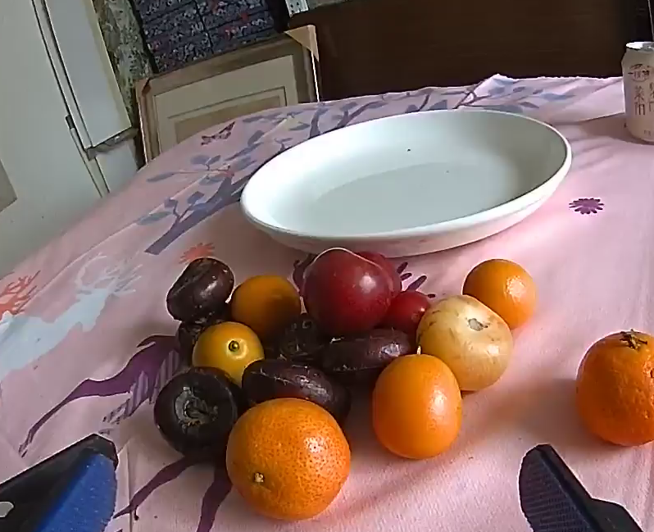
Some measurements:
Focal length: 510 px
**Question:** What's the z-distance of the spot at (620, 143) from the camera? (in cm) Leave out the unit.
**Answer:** 40.5

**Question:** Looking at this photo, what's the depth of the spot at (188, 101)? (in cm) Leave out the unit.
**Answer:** 147.1

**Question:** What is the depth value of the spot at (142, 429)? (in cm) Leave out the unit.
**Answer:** 24.6

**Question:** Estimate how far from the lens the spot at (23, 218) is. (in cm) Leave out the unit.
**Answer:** 128.0

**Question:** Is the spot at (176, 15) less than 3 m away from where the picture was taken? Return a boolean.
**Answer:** true

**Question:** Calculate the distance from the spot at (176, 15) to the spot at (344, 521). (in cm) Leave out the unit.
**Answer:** 169.8

